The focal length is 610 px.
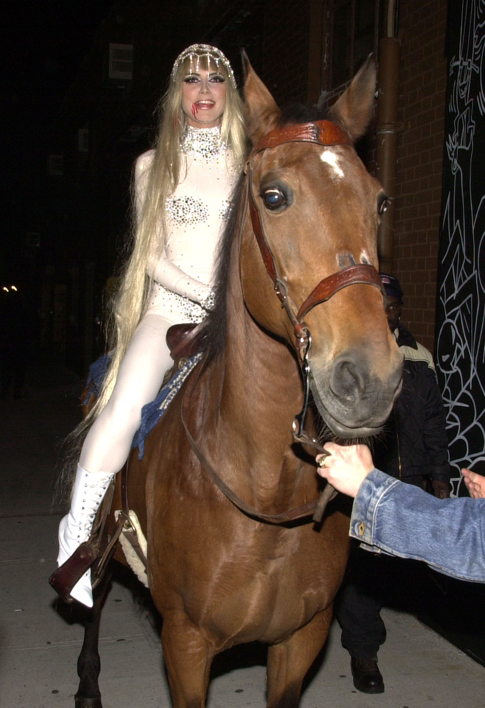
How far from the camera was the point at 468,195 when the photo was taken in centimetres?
424

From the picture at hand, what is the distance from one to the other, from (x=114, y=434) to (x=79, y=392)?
10.1 m

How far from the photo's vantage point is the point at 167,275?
114 inches

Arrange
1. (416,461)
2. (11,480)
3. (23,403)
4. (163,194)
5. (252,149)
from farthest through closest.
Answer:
(23,403) → (11,480) → (416,461) → (163,194) → (252,149)

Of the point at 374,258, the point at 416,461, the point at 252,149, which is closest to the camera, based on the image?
the point at 374,258

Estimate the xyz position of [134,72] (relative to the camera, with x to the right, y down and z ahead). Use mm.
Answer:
(-3013, -7821, 17031)

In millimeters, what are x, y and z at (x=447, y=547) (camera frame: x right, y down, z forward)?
(499, 472, 1493)

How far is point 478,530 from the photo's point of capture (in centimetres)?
147

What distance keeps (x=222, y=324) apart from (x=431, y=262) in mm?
2970

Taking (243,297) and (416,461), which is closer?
(243,297)

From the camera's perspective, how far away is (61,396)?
49.5ft

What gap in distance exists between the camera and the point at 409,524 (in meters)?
1.53

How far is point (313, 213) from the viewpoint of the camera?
1.75m

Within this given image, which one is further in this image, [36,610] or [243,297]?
[36,610]

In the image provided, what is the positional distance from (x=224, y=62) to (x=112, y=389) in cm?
179

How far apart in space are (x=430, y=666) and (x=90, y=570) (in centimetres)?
244

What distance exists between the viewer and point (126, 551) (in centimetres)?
321

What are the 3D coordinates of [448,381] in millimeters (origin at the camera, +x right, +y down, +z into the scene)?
(1499, 197, 4453)

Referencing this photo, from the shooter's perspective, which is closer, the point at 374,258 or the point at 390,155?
the point at 374,258

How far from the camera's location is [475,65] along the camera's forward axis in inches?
166

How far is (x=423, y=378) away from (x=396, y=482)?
244 cm

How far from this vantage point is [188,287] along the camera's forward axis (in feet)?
9.36

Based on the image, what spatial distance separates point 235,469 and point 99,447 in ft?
2.60
